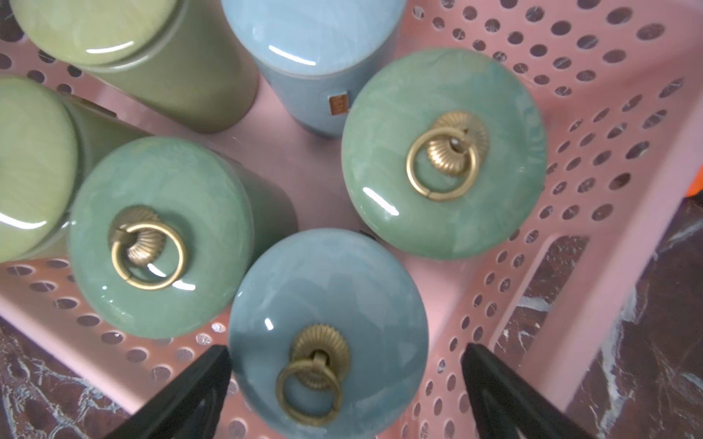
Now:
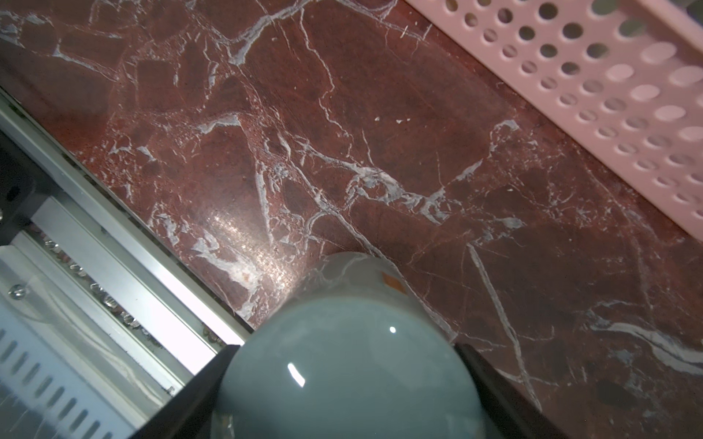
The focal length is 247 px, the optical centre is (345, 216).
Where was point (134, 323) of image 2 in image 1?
out of view
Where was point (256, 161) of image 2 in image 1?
[2, 385]
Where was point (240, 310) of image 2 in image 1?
out of view
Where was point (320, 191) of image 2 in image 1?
[56, 407]
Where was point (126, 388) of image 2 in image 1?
out of view
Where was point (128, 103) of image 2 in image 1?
out of view
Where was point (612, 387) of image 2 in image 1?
out of view
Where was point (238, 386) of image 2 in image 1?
moved
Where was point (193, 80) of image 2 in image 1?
out of view
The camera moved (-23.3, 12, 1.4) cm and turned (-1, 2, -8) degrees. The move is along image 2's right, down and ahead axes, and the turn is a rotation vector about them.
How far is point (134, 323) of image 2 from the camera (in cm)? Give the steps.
Match in image 1: out of view, so can't triangulate
Estimated depth: about 17.3 cm
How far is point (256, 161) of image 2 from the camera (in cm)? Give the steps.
Match in image 1: (2, 385)
Lens distortion: small, but non-square pixels can throw off triangulation
Estimated depth: about 17.5 cm
